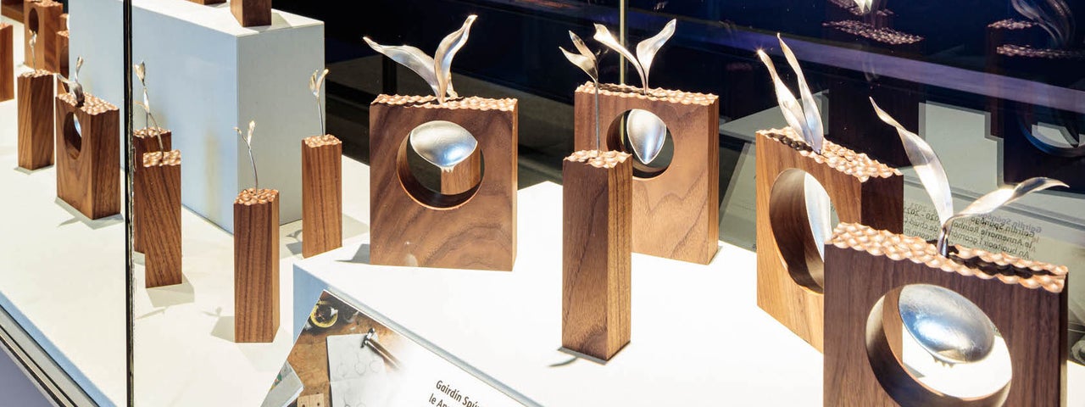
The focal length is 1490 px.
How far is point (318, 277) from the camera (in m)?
1.46
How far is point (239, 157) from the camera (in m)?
1.57
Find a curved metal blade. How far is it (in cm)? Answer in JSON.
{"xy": [448, 54], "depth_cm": 144.5}
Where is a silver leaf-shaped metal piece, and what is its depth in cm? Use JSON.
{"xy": [442, 143], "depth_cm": 144.7}
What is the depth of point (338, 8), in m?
1.65
